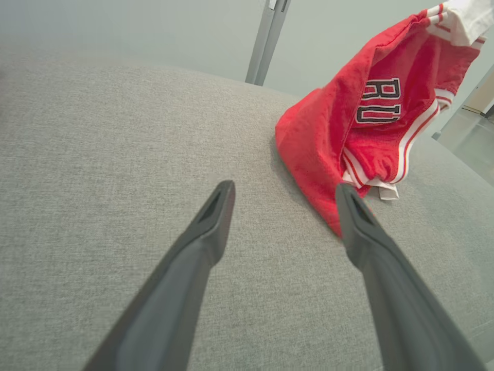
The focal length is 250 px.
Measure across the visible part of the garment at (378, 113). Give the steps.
True size ≈ 21.7 cm
Endpoints: (299, 185), (467, 34)
Apparent size = √((467 - 299)² + (185 - 34)²) = 226 px
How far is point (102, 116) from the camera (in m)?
0.237
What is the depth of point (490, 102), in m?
3.419
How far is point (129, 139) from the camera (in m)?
0.228
